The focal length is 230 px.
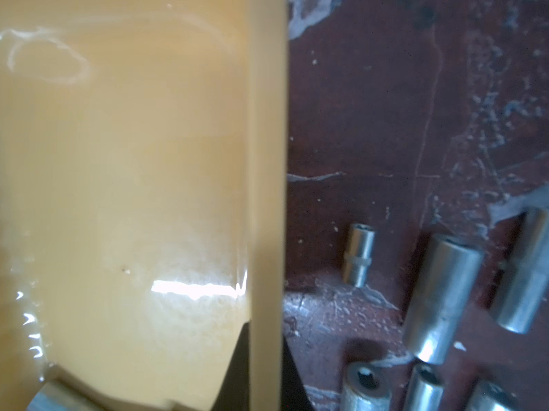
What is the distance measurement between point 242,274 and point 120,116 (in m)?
0.09

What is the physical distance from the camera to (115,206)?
0.11 meters

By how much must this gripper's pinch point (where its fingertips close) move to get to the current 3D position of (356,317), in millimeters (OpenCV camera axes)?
(45, 2, 21)

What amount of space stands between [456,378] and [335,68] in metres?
0.15

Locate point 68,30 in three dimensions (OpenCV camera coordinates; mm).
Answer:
(-91, -72, 95)

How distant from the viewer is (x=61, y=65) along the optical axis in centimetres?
9.9

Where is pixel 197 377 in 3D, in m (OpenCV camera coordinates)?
(-0.043, 0.089, 0.127)

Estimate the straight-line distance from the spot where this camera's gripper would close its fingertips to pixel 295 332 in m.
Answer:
0.03

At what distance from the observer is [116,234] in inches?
4.45

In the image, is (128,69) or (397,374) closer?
(128,69)

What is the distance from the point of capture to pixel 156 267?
0.377 feet

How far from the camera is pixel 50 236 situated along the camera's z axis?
0.384 feet

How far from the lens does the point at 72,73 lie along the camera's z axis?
0.10 meters

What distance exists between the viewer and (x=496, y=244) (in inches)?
4.12

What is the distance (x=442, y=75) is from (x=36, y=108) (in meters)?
0.18

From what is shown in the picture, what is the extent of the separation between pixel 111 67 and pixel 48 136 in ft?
0.15

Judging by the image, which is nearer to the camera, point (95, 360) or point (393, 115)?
point (393, 115)

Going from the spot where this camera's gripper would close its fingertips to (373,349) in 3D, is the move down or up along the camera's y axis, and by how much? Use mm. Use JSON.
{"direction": "down", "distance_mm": 18}

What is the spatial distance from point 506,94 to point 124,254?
17.8 cm

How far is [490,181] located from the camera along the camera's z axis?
9.9 cm

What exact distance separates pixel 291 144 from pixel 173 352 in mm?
121

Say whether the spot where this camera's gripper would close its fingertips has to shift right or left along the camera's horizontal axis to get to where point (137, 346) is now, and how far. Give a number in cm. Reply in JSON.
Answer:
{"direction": "left", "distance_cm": 7.1}

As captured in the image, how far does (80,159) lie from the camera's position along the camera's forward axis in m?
0.11

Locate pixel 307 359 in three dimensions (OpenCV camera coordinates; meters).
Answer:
(0.017, 0.075, 0.124)

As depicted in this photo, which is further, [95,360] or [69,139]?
[95,360]
